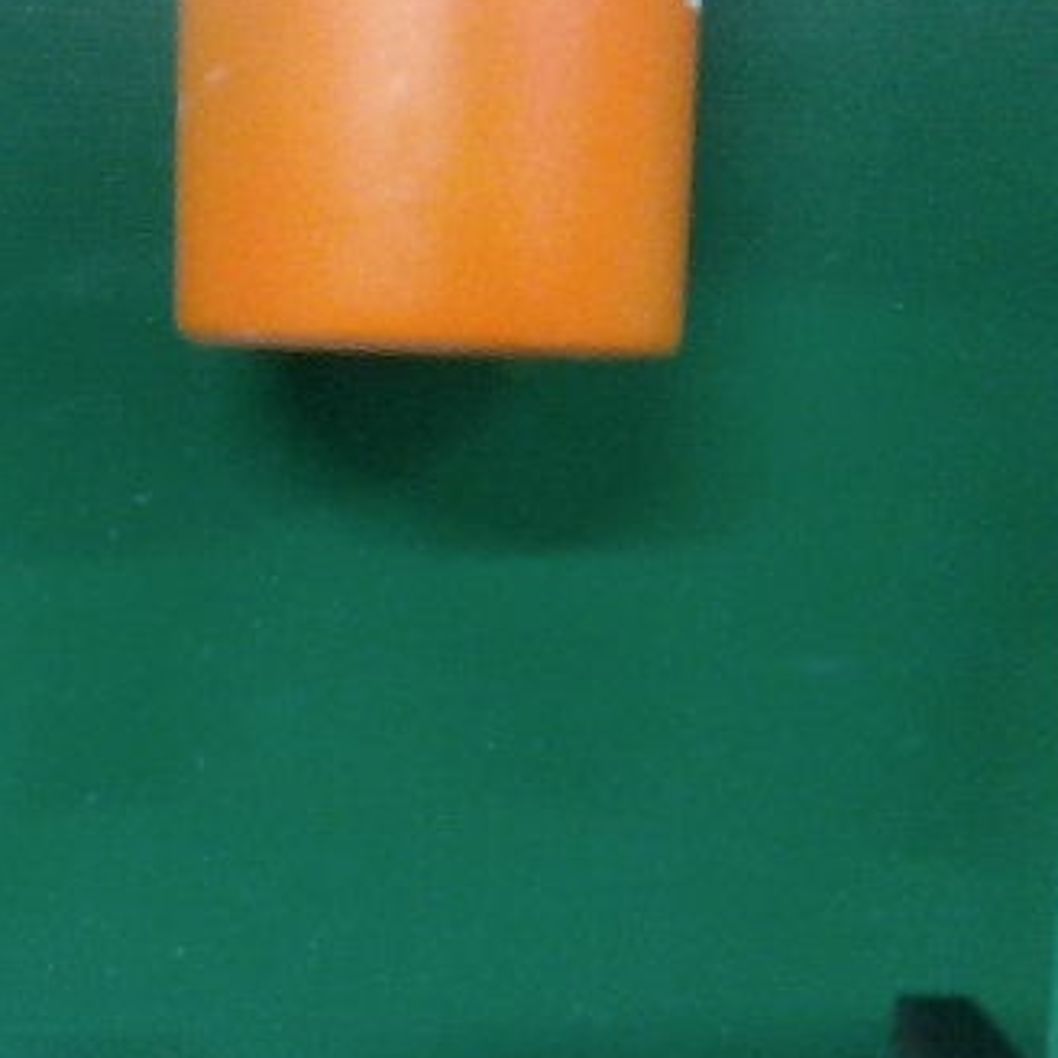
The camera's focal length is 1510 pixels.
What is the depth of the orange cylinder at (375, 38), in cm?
13.5
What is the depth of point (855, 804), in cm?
16.3
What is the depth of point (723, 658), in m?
0.162
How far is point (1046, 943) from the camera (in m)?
0.163
